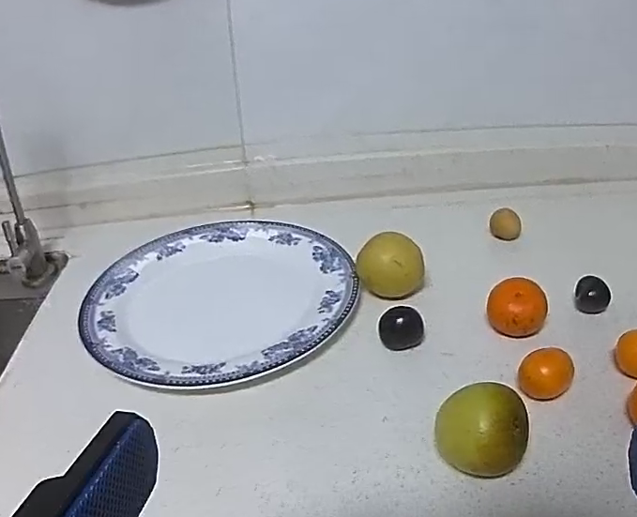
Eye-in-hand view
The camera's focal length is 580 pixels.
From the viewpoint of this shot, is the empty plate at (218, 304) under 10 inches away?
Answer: no
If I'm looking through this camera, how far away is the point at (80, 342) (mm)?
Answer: 413 millimetres
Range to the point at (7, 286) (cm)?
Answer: 52.6 centimetres
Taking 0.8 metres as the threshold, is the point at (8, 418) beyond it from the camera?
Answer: no
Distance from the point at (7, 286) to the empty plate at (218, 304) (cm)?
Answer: 25.7 centimetres
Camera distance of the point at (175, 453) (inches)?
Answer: 12.3 inches
